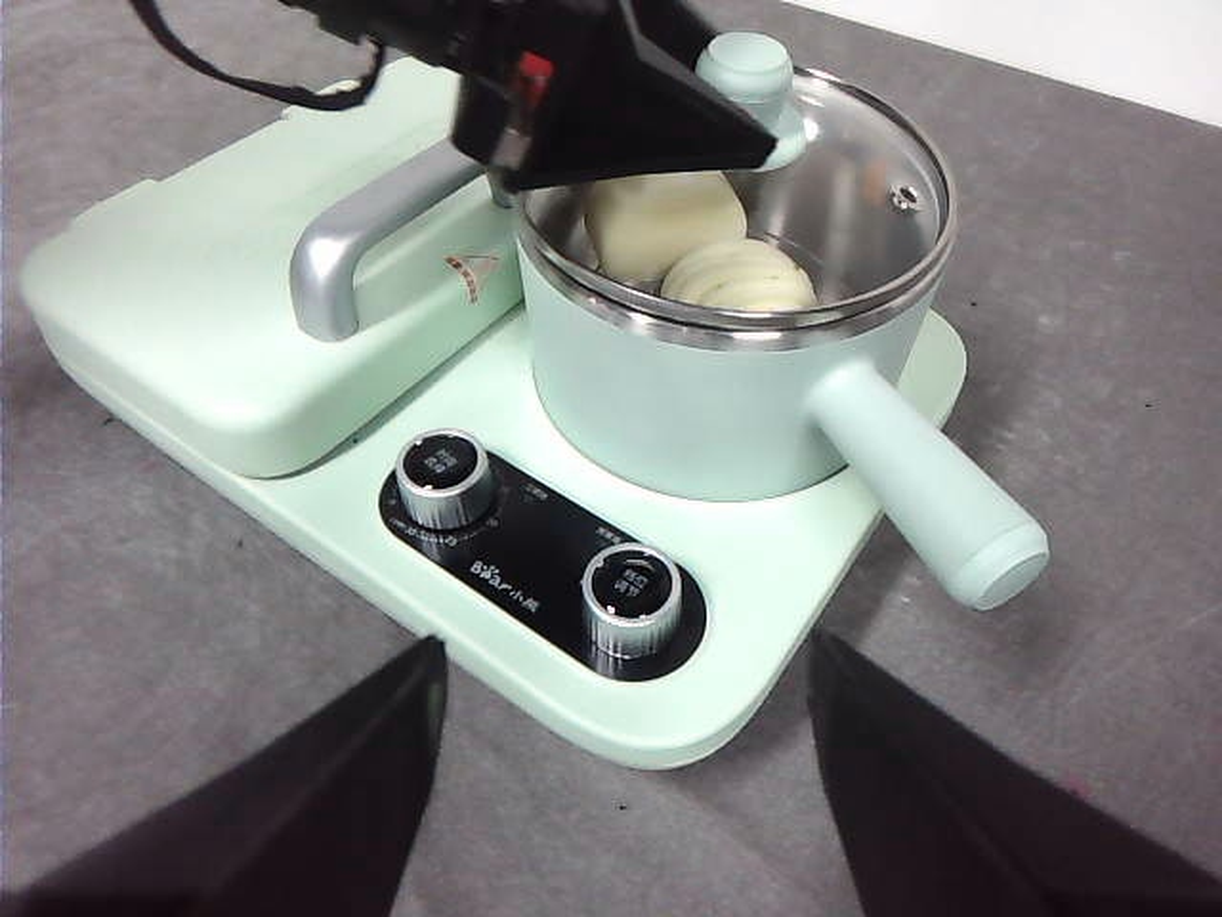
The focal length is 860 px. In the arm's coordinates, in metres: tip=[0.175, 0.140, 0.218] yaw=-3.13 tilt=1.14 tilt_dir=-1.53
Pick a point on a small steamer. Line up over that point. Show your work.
Small steamer: pixel (736, 365)
Where the gripper would land: below the picture
Offset right in the picture ≈ 0.030 m
Offset up in the picture ≈ 0.145 m
Picture right, in the arm's axes = (cos(yaw), sin(yaw)) = (cos(-3.13), sin(-3.13)) = (-1.000, -0.012)
Picture up, in the arm's axes = (-sin(yaw), cos(yaw)) = (0.012, -1.000)
Move = offset right · picture right + offset up · picture up = 0.030 · (-1.000, -0.012) + 0.145 · (0.012, -1.000) = (-0.028, -0.145) m
Goal = tip + move = (0.175, 0.140) + (-0.028, -0.145) = (0.147, -0.005) m
Length of the move = √((-0.028)² + (-0.145)²) = 0.148 m
Lined up before moving (within 0.02 m)? 0.148 ≥ 0.02, so no
